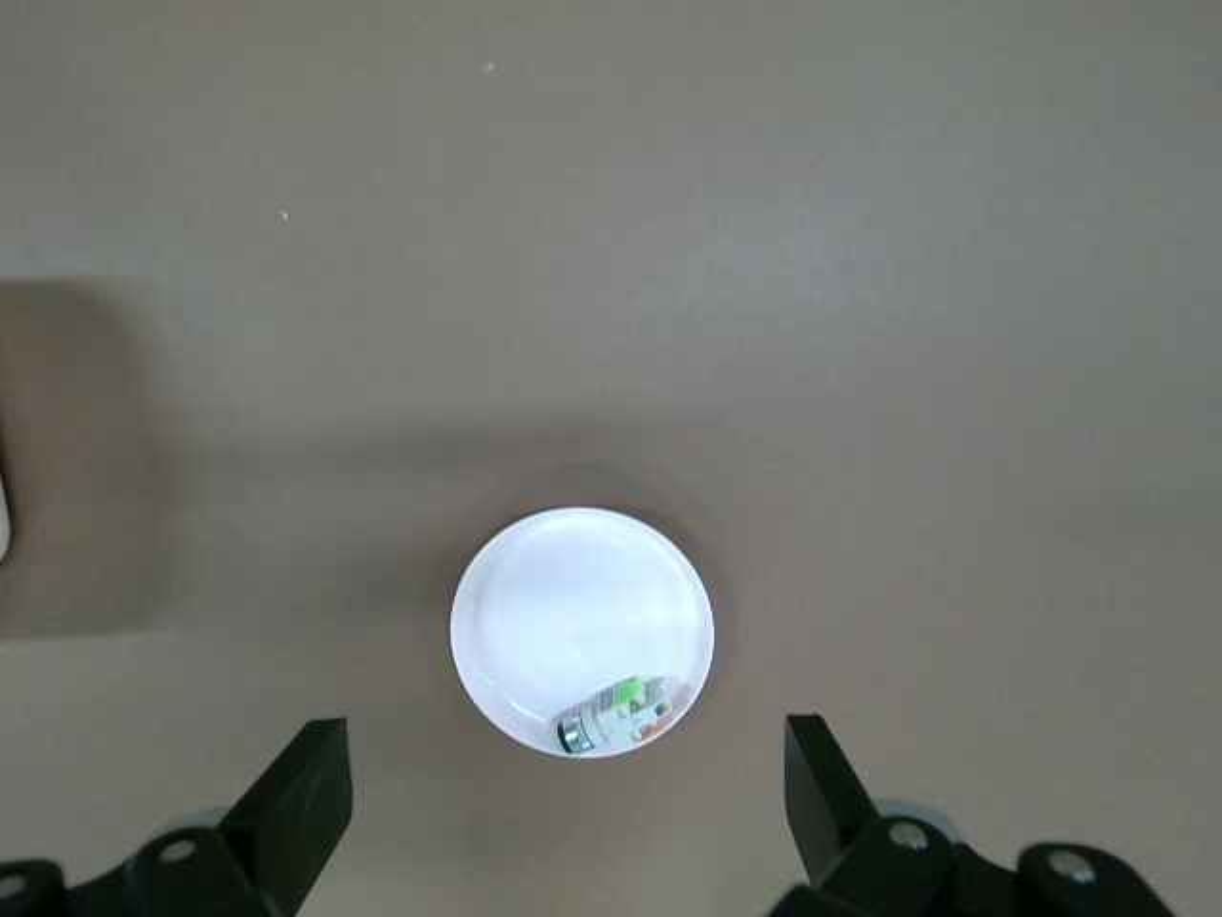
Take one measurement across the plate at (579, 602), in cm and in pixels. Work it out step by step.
True size ≈ 18.3 cm
Edges: (492, 722), (670, 543)
Size in pixels = √((670 - 492)² + (722 - 543)²) = 252 px
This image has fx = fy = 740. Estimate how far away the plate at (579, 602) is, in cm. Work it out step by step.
Depth = focal length · true size / size in pixels = 740 · 18.3 / 252 = 53.7 cm
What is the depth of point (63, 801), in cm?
57.1
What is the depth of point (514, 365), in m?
0.50
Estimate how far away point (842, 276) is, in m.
0.49
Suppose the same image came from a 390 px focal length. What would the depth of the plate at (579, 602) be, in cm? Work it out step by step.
Depth = focal length · true size / size in pixels = 390 · 18.3 / 252 = 28.3 cm
